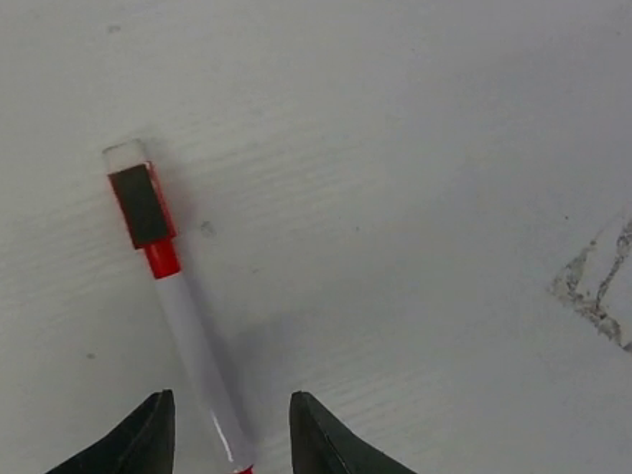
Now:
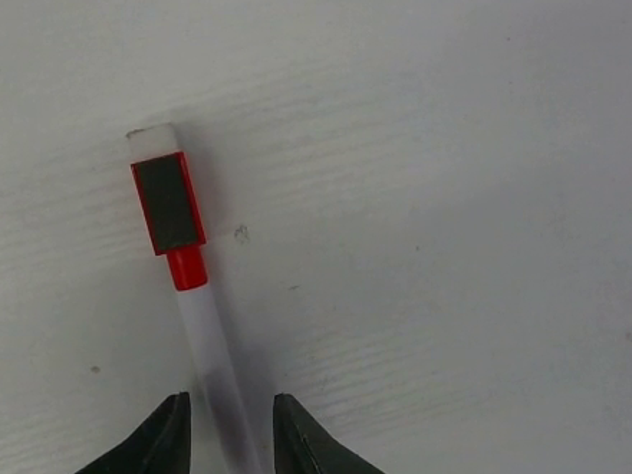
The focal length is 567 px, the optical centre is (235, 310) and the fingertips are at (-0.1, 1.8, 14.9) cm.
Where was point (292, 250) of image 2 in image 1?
[251, 238]
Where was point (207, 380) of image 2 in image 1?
[187, 354]
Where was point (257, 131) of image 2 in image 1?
[213, 141]
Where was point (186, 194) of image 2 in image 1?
[155, 196]
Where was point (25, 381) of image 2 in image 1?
[30, 372]
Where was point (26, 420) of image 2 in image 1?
[33, 407]
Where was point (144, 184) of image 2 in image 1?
[120, 191]
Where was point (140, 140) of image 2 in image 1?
[114, 155]
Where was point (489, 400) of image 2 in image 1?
[436, 357]
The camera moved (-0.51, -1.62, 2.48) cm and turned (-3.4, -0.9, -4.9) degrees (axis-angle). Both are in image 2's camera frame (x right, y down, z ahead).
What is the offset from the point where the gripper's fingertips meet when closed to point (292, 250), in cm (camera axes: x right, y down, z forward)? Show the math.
Same point in image 1: (251, 238)
Lens distortion: small
Corrected for the turn = (251, 238) rotated by (3.4, 0.9, 4.9) degrees = (268, 206)
Disparity in y = 206 - 250 = -44 px
Pixels from centre = 206 - 310 = -104 px
Depth = (focal length * move down - pixels from centre * move ahead) / disparity = (567 * (-1.62) - (-104) * 2.48) / (-44) = (-918.54 - (-257.92)) / (-44) = -660.62 / (-44) = 15.0 cm
Right of the camera = (x - centre x) * depth / focal length = (292 - 235) * 15.0 / 567 = 1.5 cm
Down from the camera = (y - centre y) * depth / focal length = (250 - 310) * 15.0 / 567 = -1.6 cm
Offset = (right, down, depth) - fingertips = (1.5, -1.6, 15.0) - (-0.1, 1.8, 14.9) = (1.6, -3.4, 0.1) cm
Between the fingers? no
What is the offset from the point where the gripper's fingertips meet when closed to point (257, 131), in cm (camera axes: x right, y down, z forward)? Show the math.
Same point in image 1: (213, 141)
Lens distortion: small
Corrected for the turn = (213, 141) rotated by (3.4, 0.9, 4.9) degrees = (238, 103)
Disparity in y = 103 - 131 = -28 px
Pixels from centre = 103 - 310 = -207 px
Depth = (focal length * move down - pixels from centre * move ahead) / disparity = (567 * (-1.62) - (-207) * 2.48) / (-28) = (-918.54 - (-513.36)) / (-28) = -405.18 / (-28) = 14.5 cm
Right of the camera = (x - centre x) * depth / focal length = (257 - 235) * 14.5 / 567 = 0.6 cm
Down from the camera = (y - centre y) * depth / focal length = (131 - 310) * 14.5 / 567 = -4.6 cm
Offset = (right, down, depth) - fingertips = (0.6, -4.6, 14.5) - (-0.1, 1.8, 14.9) = (0.7, -6.4, -0.4) cm
Between the fingers? no
